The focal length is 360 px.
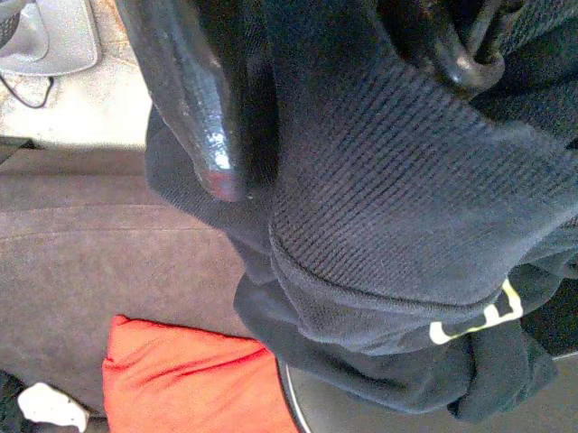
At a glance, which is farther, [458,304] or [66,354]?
[66,354]

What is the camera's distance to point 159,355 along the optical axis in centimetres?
53.7

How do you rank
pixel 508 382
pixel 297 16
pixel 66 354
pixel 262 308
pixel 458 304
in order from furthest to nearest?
1. pixel 66 354
2. pixel 508 382
3. pixel 262 308
4. pixel 458 304
5. pixel 297 16

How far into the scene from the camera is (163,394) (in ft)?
1.780

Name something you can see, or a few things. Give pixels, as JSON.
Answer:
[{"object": "black hanger hook", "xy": [470, 54]}]

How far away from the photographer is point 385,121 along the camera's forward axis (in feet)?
0.200

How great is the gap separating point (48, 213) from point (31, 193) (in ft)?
0.180

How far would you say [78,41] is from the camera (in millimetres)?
717

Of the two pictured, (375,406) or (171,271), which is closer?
(375,406)

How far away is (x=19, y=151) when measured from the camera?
0.679 meters

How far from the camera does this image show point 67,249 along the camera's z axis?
1.638 feet

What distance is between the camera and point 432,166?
0.063 meters

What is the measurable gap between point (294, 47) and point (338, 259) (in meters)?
0.043

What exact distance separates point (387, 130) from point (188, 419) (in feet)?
2.048

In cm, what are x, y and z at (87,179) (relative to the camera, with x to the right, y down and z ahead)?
(-32.8, -7.2, 57.3)

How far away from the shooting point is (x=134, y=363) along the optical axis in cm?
53.3

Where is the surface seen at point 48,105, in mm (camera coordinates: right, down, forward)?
(-523, -257, 763)

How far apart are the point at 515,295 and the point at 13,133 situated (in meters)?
0.953
